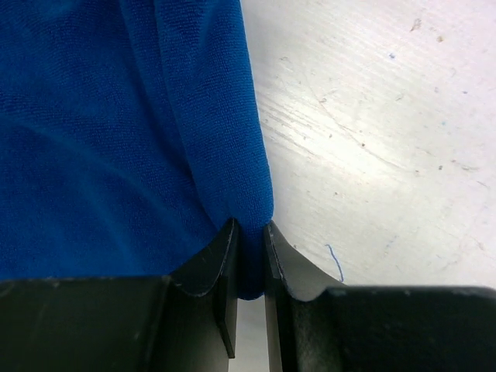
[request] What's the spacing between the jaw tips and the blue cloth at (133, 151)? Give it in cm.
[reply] 7.0
